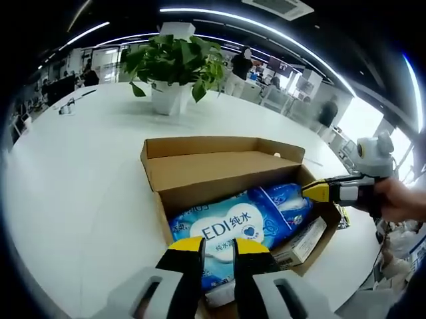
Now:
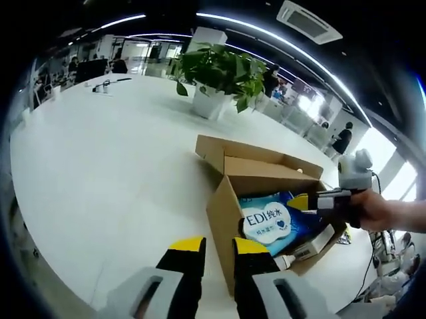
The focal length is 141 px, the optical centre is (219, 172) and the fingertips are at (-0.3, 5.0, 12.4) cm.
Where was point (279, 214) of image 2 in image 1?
[247, 220]
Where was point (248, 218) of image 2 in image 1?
[204, 231]
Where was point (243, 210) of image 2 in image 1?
[197, 222]
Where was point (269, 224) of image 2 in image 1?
[233, 235]
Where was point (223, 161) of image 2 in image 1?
[150, 173]
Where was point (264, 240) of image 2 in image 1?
[225, 257]
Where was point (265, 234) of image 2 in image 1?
[227, 249]
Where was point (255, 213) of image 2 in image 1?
[213, 224]
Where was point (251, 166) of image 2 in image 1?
[207, 165]
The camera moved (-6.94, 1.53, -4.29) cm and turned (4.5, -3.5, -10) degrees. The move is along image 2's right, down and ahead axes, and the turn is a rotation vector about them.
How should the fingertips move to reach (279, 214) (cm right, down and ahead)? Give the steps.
Match in image 1: (247, 220)
Lens distortion: too large to triangulate
Depth ≈ 22.9 cm
Right of the camera ≈ 10.9 cm
Down from the camera ≈ 7.6 cm
Offset = (right, down, depth) - fingertips = (10.9, 7.6, 22.9) - (-0.3, 5.0, 12.4) = (11.2, 2.6, 10.5) cm
If I closed now, would that point be between the fingertips? no
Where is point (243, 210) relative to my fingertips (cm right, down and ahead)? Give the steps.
Match in image 1: (197, 222)
Lens distortion: small
Without the rotation = (197, 222) rotated by (-4.5, 3.5, 10) degrees = (196, 230)
Shift in x = 196 - 243 = -47 px
Pixels from centre = 196 - 219 = -23 px
Depth = (focal length × move right - pixels from centre × move ahead) / shift = (141 × (-6.94) - (-23) × (-4.29)) / (-47) = (-978.54 - 98.67) / (-47) = -1077.21 / (-47) = 22.9 cm
Right of the camera ≈ 4.1 cm
Down from the camera ≈ 6.4 cm
Offset = (right, down, depth) - fingertips = (4.1, 6.4, 22.9) - (-0.3, 5.0, 12.4) = (4.4, 1.4, 10.5) cm
If I closed now, would that point be between the fingertips? no
